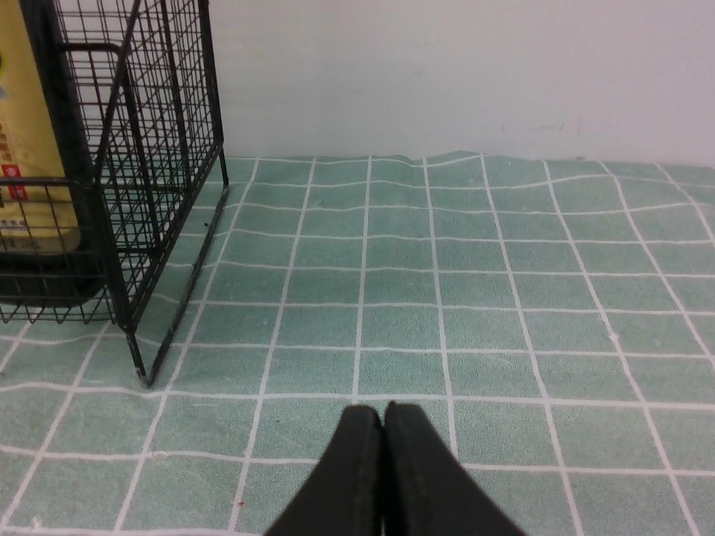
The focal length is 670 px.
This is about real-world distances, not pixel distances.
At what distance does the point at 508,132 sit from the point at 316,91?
16.8 cm

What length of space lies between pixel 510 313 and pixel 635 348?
0.239 feet

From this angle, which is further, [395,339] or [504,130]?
[504,130]

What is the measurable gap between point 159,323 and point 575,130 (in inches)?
15.07

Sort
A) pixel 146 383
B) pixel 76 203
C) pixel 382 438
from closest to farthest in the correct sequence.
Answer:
pixel 382 438, pixel 76 203, pixel 146 383

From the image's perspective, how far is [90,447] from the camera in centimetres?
32.5

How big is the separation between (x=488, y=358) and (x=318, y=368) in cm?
9.5

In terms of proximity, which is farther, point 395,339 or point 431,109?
point 431,109

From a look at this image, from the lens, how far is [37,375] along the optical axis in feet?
1.205

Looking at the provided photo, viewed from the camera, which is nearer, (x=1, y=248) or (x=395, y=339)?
(x=1, y=248)

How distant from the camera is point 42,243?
33.7 centimetres

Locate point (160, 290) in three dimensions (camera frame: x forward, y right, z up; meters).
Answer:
(0.433, -0.126, -0.015)

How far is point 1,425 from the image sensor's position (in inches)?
13.26

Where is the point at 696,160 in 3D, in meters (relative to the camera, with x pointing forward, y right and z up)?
(0.588, 0.293, 0.093)

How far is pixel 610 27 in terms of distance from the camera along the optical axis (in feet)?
1.739

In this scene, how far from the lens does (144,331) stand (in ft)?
1.302

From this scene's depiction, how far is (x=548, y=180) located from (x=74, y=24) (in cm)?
40.4

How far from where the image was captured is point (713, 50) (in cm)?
53.4

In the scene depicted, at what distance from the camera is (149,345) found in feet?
1.266

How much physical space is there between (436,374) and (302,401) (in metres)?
0.074

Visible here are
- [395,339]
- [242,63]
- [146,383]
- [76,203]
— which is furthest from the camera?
[242,63]

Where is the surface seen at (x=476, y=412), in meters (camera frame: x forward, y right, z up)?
(0.342, 0.060, -0.073)

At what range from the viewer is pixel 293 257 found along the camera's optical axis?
0.465m
